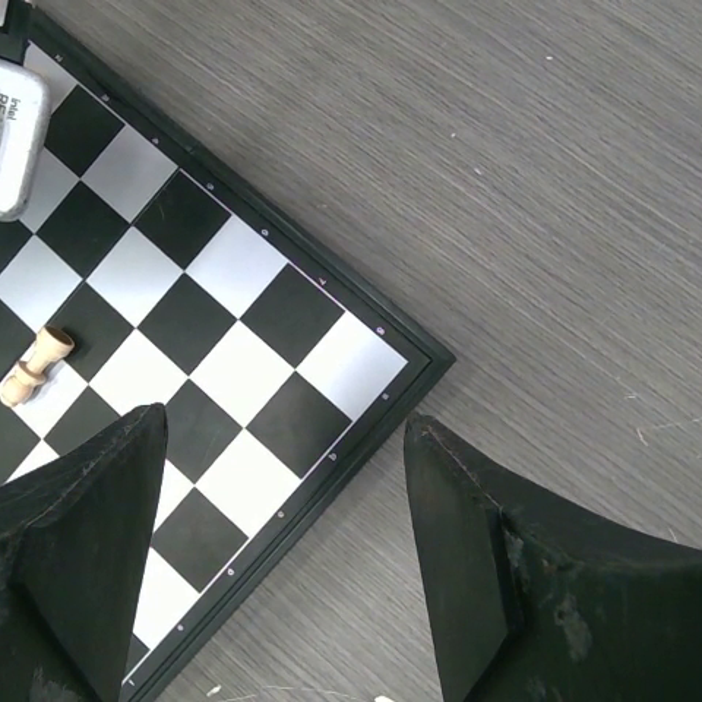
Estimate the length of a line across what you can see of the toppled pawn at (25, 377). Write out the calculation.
Real size ~ 4.5 cm
Edges: (4, 404), (62, 332)
Size in the image = sqrt((62 - 4)**2 + (404 - 332)**2) = 92 px
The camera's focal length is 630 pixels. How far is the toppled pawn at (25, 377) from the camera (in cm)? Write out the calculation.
Depth = focal length * real size / size in the image = 630 * 4.5 / 92 = 30.8 cm
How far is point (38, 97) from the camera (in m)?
0.172
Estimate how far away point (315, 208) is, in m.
0.315
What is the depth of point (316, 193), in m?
0.315
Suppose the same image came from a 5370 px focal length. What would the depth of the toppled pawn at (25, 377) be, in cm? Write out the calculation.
Depth = focal length * real size / size in the image = 5370 * 4.5 / 92 = 262.7 cm
